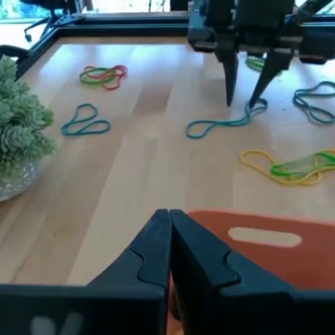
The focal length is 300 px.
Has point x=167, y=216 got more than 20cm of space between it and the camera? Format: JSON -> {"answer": false}
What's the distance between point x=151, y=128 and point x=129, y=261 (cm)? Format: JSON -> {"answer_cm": 36.0}
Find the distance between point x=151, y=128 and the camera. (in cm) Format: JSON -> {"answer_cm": 41.8}
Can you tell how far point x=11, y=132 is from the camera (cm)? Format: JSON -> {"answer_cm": 24.8}
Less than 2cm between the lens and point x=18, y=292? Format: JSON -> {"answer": false}
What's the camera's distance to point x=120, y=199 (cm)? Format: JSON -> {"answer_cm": 32.3}
